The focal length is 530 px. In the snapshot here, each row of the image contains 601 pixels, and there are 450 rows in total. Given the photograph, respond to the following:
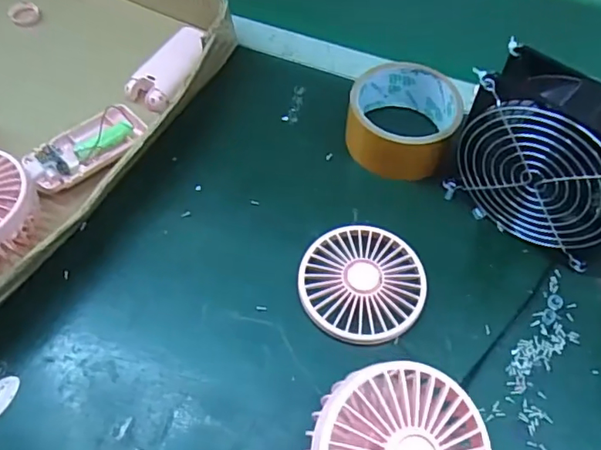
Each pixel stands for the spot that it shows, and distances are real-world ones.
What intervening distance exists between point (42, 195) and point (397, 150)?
0.906 feet

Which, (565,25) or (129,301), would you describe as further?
(565,25)

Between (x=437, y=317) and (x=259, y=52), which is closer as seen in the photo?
(x=437, y=317)

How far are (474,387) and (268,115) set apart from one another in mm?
276

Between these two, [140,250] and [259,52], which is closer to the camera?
[140,250]

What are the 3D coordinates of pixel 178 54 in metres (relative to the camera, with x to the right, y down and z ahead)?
(-0.109, -0.153, 0.480)

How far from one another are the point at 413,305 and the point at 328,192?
0.117 metres

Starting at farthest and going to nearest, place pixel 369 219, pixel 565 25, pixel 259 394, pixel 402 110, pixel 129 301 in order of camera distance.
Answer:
pixel 565 25
pixel 402 110
pixel 369 219
pixel 129 301
pixel 259 394

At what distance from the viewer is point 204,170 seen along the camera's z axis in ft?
1.439

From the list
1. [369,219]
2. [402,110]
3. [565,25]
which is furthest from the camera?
[565,25]

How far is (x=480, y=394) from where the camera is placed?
0.343 meters

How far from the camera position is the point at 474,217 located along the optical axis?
415mm

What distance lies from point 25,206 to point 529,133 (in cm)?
34.4

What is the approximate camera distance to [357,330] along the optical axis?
0.355m

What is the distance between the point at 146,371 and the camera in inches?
13.76

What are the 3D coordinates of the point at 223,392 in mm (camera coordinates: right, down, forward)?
(-49, 107, 342)

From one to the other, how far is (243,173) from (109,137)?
11.2 centimetres

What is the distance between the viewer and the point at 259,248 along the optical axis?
1.296ft

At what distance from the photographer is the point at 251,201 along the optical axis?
1.377ft

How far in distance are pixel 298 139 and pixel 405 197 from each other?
104 millimetres

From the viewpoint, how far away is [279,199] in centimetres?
42.1

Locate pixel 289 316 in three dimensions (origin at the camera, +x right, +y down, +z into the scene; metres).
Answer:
(-0.007, 0.062, 0.365)

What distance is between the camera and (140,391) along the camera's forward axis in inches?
13.44
